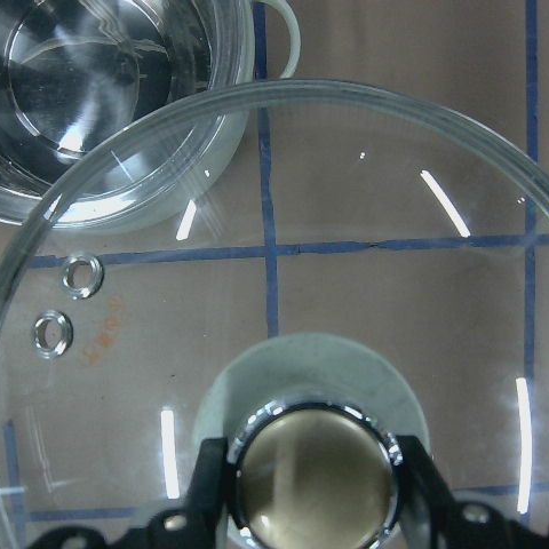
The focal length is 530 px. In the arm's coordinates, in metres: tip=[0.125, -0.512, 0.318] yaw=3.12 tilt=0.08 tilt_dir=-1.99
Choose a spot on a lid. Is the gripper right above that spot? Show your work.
Lid: pixel (367, 216)
Going straight down, the gripper lands at: (309, 466)
Error right in the picture: about 0.084 m
Error up in the picture: about 0.096 m
Picture right, in the arm's axes = (cos(yaw), sin(yaw)) = (cos(3.12), sin(3.12)) = (-1.000, 0.022)
Picture up, in the arm's axes = (-sin(yaw), cos(yaw)) = (-0.022, -1.000)
Move = error right * picture right + error up * picture up = 0.084 * (-1.000, 0.022) + 0.096 * (-0.022, -1.000) = (-0.086, -0.094) m
Target = tip + move = (0.125, -0.512) + (-0.086, -0.094) = (0.039, -0.606) m
Distance to move = sqrt((-0.086)^2 + (-0.094)^2) = 0.127 m
Lined up (within 0.02 m)? 0.127 >= 0.02, so no
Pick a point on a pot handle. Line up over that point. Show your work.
Pot handle: pixel (292, 22)
Going straight down, the gripper lands at: (309, 466)
Error right in the picture: about 0.013 m (measured in the arm's xy plane; from this camera angle, the point appears left of the landing spot)
Error up in the picture: about 0.226 m
Picture right, in the arm's axes = (cos(yaw), sin(yaw)) = (cos(3.12), sin(3.12)) = (-1.000, 0.022)
Picture up, in the arm's axes = (-sin(yaw), cos(yaw)) = (-0.022, -1.000)
Move = error right * picture right + error up * picture up = 0.013 * (-1.000, 0.022) + 0.226 * (-0.022, -1.000) = (-0.018, -0.226) m
Target = tip + move = (0.125, -0.512) + (-0.018, -0.226) = (0.107, -0.738) m
Distance to move = sqrt((-0.018)^2 + (-0.226)^2) = 0.227 m
Already lined up (within 0.02 m)? 0.227 >= 0.02, so no
